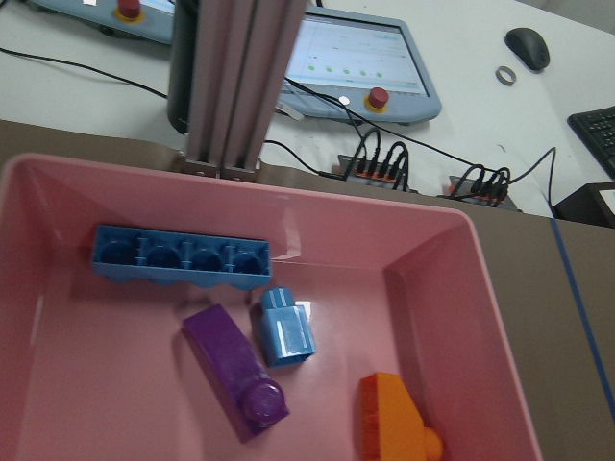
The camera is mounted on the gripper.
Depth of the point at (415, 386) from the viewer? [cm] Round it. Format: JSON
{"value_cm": 38}

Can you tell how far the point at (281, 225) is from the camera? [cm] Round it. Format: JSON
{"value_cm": 35}

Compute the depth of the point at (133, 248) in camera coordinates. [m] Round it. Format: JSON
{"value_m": 0.34}

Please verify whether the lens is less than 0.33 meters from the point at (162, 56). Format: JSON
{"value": false}

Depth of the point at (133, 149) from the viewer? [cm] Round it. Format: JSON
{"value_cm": 41}

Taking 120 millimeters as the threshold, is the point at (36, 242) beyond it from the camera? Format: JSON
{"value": true}

